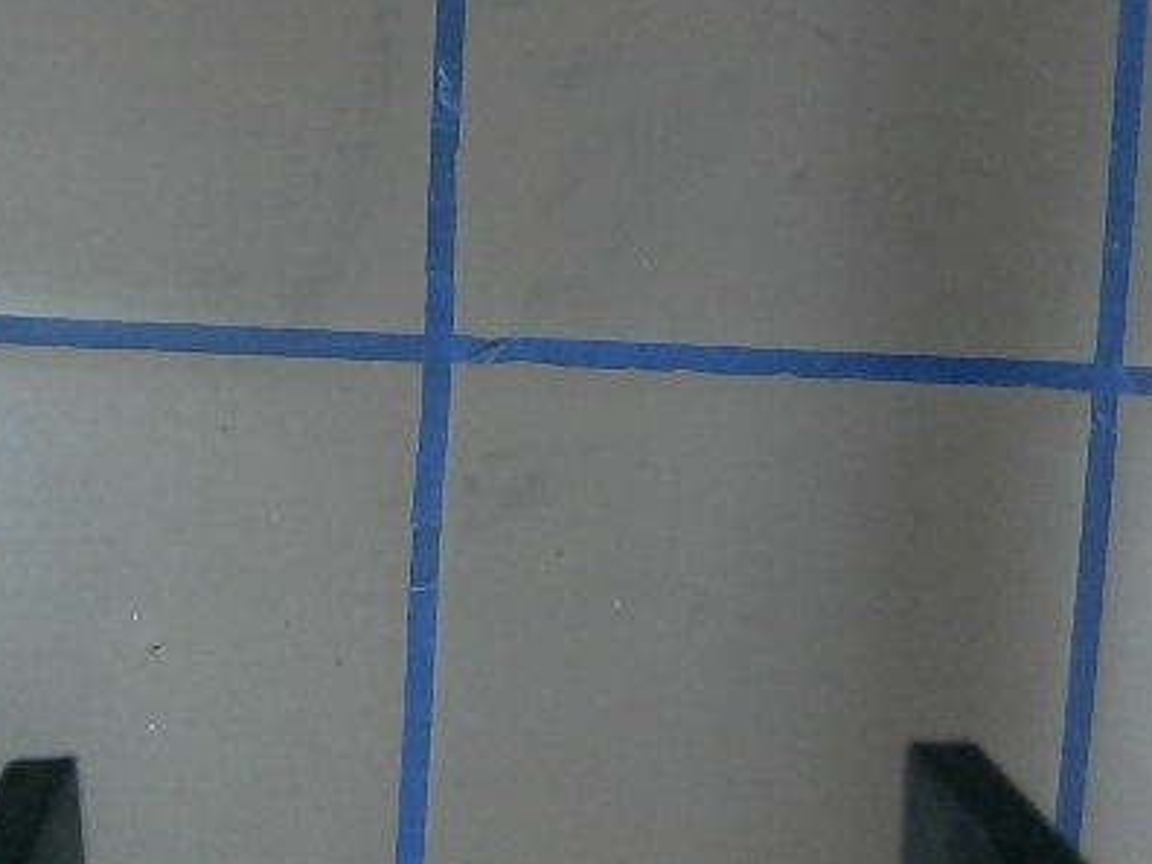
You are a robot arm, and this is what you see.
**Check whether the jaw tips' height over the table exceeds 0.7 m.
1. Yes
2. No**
2

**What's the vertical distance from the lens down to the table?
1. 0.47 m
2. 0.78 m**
1

